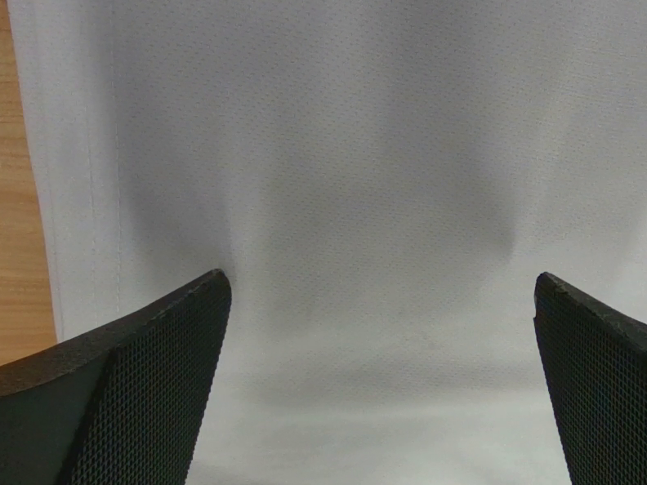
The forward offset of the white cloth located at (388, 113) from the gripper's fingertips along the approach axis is 0.026 m.
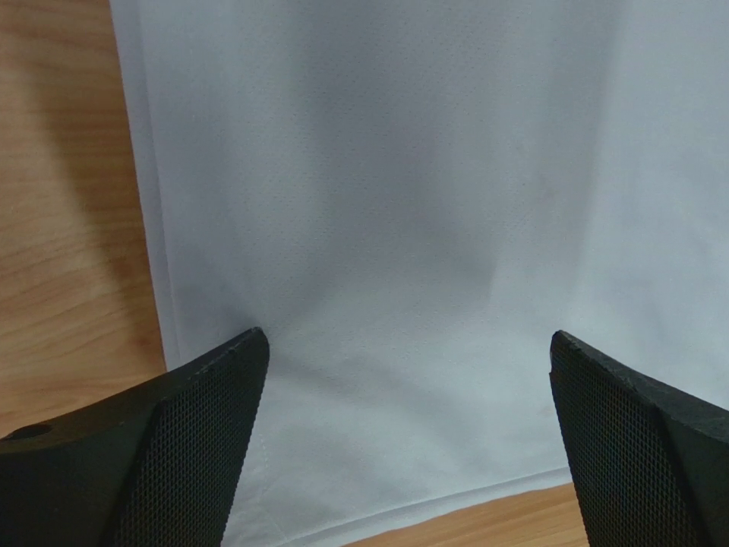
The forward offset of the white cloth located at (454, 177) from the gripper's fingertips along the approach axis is 0.035 m.
